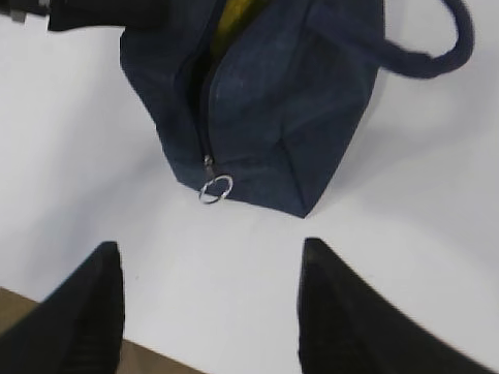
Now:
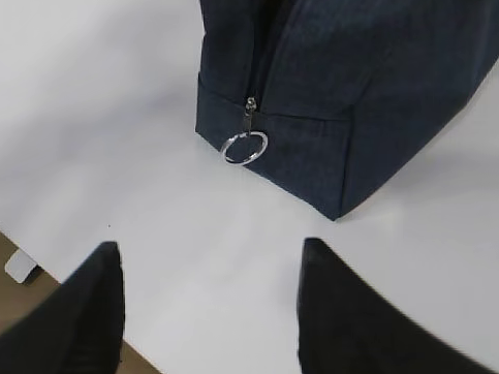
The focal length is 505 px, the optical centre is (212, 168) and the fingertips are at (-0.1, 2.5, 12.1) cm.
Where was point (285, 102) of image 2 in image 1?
[231, 153]
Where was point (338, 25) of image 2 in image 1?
[242, 101]
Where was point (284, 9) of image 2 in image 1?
[203, 98]
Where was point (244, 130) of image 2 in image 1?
[210, 178]
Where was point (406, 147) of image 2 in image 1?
[335, 148]
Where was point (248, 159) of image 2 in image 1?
[222, 196]
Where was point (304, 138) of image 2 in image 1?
[255, 171]
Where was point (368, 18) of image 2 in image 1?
[260, 91]
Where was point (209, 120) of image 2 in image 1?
[183, 176]
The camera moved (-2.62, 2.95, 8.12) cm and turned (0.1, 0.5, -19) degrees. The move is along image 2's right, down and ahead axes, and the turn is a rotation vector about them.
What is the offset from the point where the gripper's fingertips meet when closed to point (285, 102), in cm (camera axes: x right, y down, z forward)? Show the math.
Same point in image 1: (231, 153)
Lens distortion: small
With the camera's turn undone = (231, 153) rotated by (-0.1, -0.5, 19) degrees = (230, 160)
Shift in y = 160 - 102 = 58 px
Pixels from centre = 160 - 168 = -8 px
Depth = (focal length * move down - pixels from centre * move ahead) / shift = (505 * 2.95 - (-8) * 8.12) / 58 = (1489.75 - (-64.96)) / 58 = 1554.71 / 58 = 26.8 cm
Right of the camera = (x - centre x) * depth / focal length = (285 - 212) * 26.8 / 505 = 3.9 cm
Down from the camera = (y - centre y) * depth / focal length = (102 - 168) * 26.8 / 505 = -3.5 cm
From the fingertips = (right, down, depth) - fingertips = (3.9, -3.5, 26.8) - (-0.1, 2.5, 12.1) = (4.0, -6.0, 14.7) cm
Between the fingers? no
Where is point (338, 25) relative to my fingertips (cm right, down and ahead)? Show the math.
Same point in image 1: (242, 101)
Lens distortion: small
With the camera's turn undone = (242, 101) rotated by (-0.1, -0.5, 19) degrees = (258, 115)
Shift in y = 115 - 25 = 90 px
Pixels from centre = 115 - 168 = -53 px
Depth = (focal length * move down - pixels from centre * move ahead) / shift = (505 * 2.95 - (-53) * 8.12) / 90 = (1489.75 - (-430.36)) / 90 = 1920.11 / 90 = 21.3 cm
Right of the camera = (x - centre x) * depth / focal length = (338 - 212) * 21.3 / 505 = 5.3 cm
Down from the camera = (y - centre y) * depth / focal length = (25 - 168) * 21.3 / 505 = -6.0 cm
From the fingertips = (right, down, depth) - fingertips = (5.3, -6.0, 21.3) - (-0.1, 2.5, 12.1) = (5.4, -8.5, 9.2) cm
Between the fingers? no
